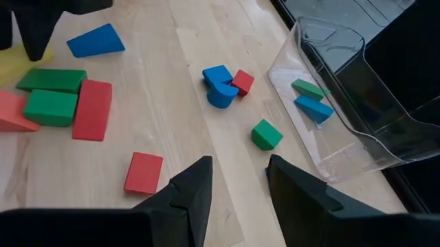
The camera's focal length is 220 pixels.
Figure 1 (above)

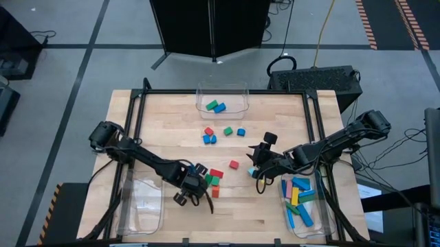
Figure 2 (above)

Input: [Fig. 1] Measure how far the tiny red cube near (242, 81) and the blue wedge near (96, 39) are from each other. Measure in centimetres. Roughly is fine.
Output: The direct distance between the tiny red cube near (242, 81) and the blue wedge near (96, 39) works out to 21 centimeters.
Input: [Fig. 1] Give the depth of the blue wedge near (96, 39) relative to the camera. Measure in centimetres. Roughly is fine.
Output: The blue wedge near (96, 39) has a depth from the camera of 29 centimeters.
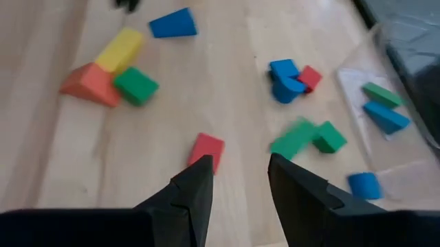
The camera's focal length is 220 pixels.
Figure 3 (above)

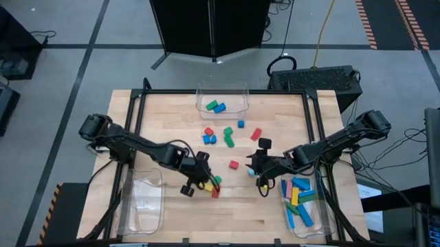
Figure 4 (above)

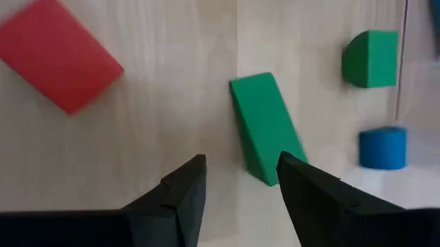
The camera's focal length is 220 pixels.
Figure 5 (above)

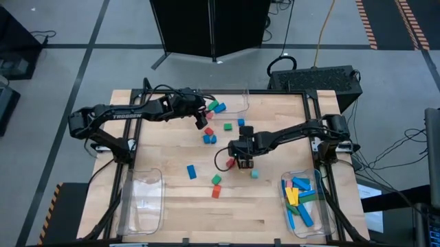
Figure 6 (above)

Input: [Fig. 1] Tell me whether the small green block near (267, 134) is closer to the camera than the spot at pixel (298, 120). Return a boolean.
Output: True
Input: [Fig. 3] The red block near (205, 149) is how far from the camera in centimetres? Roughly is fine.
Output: Along the camera's viewing axis, the red block near (205, 149) is 23 centimeters out.
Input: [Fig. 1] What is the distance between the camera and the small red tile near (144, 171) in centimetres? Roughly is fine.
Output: Looking through the camera, the small red tile near (144, 171) is about 22 centimeters away.
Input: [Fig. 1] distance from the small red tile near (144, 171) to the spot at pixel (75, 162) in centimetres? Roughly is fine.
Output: The actual distance between the small red tile near (144, 171) and the spot at pixel (75, 162) is close to 7 centimeters.
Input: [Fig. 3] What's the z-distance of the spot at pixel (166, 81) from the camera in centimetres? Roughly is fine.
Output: The spot at pixel (166, 81) has a depth from the camera of 28 centimeters.
